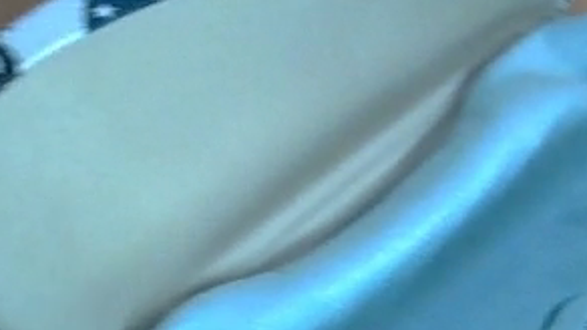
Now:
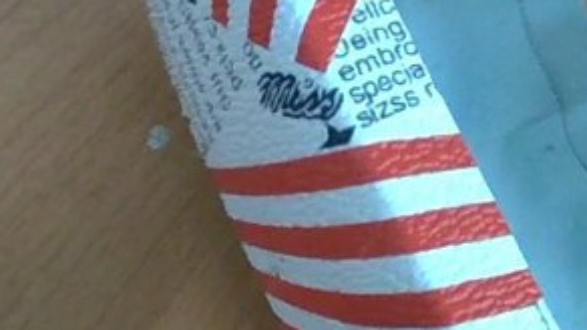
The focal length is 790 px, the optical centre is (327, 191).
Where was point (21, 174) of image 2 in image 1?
hidden
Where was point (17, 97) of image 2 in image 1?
hidden
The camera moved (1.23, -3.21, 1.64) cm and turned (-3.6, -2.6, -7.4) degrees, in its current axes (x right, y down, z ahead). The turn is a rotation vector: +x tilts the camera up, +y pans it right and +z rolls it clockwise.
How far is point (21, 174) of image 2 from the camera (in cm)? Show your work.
Match in image 1: hidden, so can't triangulate
Depth by eye ≈ 13.1 cm
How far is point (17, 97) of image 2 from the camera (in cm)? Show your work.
Match in image 1: hidden, so can't triangulate
Depth by eye ≈ 13.4 cm
